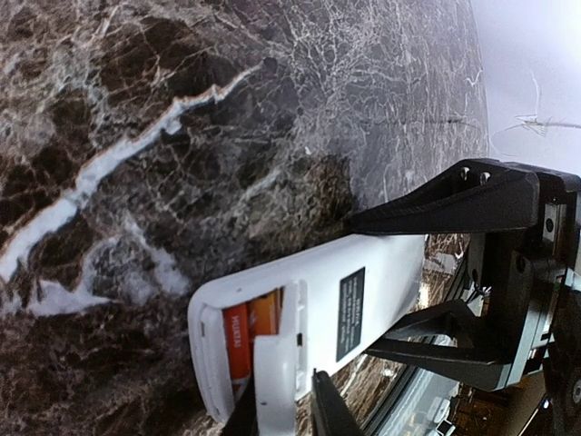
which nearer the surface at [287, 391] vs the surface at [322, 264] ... the surface at [287, 391]
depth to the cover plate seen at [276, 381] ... 0.067 m
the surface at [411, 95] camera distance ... 0.184 m
